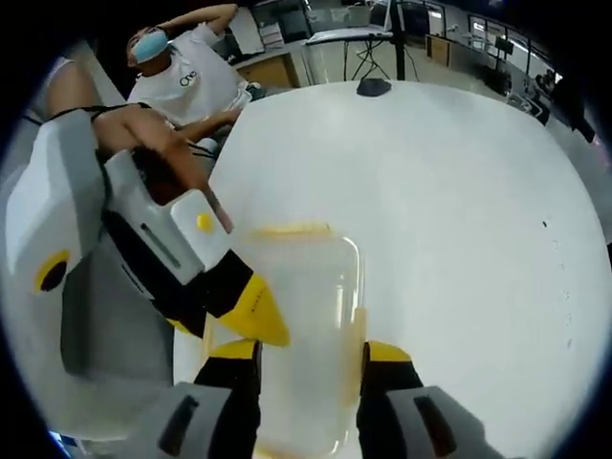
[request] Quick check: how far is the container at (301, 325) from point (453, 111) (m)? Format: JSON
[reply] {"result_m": 0.520}
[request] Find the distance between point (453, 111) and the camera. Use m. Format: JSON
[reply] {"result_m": 0.292}
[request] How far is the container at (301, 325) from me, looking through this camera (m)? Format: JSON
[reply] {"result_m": 0.191}
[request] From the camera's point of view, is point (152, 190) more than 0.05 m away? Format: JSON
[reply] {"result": true}
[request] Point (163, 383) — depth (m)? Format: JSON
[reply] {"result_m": 0.174}
